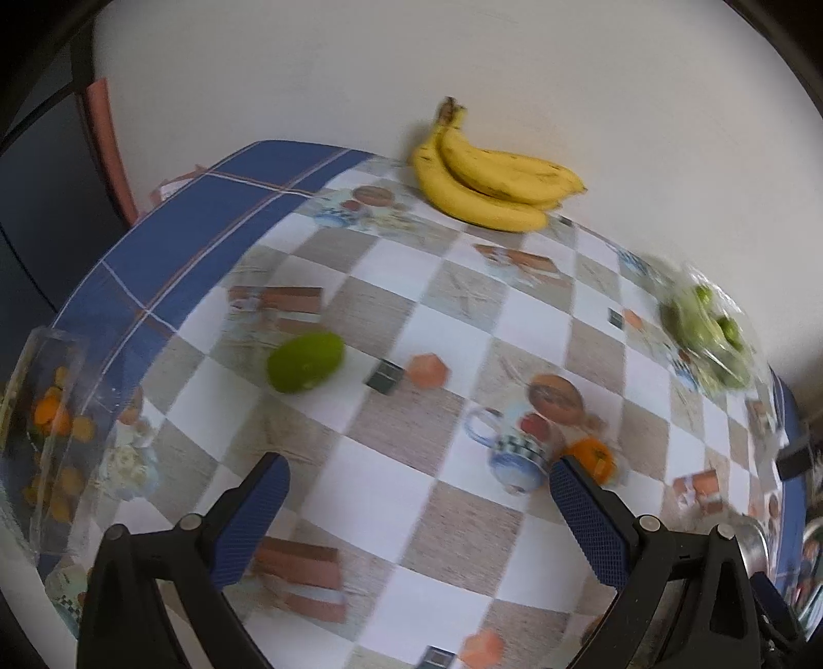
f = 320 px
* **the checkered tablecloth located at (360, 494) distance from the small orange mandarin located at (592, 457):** 153 millimetres.
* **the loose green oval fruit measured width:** 35 millimetres.
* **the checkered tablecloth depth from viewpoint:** 184 millimetres.
